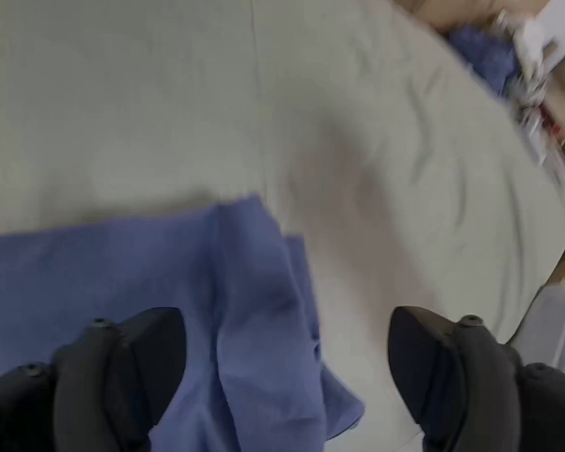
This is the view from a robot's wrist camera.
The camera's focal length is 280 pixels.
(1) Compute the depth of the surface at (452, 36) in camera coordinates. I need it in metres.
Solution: 0.487
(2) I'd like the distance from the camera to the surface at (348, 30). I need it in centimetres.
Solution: 33.8
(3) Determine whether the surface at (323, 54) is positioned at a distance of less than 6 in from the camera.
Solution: no
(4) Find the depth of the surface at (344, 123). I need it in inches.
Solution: 10.4
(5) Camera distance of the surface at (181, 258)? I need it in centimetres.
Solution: 16.2
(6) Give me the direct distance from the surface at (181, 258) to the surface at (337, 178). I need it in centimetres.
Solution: 14.9
